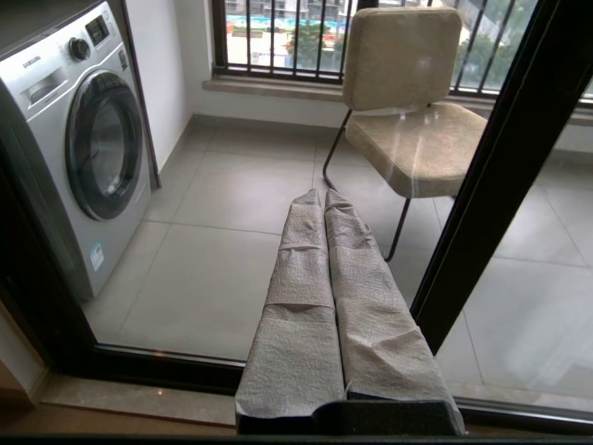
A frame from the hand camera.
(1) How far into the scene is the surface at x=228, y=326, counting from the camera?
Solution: 1.34 metres.
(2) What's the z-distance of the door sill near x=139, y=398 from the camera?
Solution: 1.11 metres.
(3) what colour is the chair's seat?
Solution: beige or tan
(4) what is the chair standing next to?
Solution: it's next to the window with the black bars.
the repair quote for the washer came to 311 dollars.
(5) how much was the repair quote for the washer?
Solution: the quote was 311 dollars.
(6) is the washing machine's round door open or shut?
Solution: the washing machine's door is shut.
